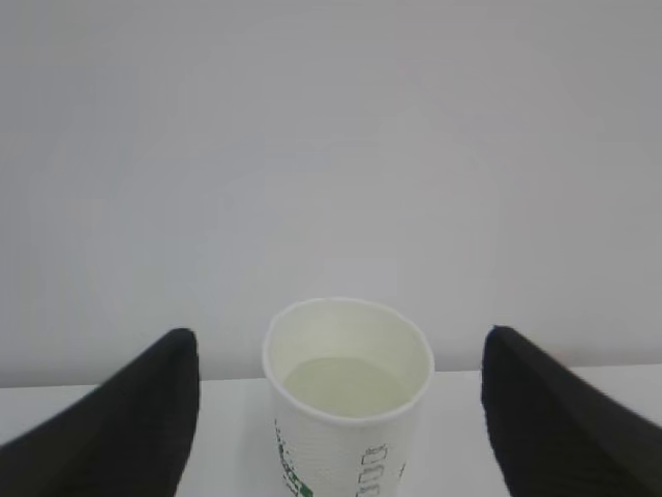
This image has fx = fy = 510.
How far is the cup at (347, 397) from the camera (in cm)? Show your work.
Actual size ≈ 6.8 cm
Edge pixels: (272, 397), (426, 397)
Size in pixels = 426 − 272 = 154 px
Depth = focal length × actual size ÷ size in pixels = 510 × 6.8 ÷ 154 = 22.5 cm
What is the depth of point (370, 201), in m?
0.353
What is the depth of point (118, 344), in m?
0.400
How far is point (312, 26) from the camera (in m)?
0.292
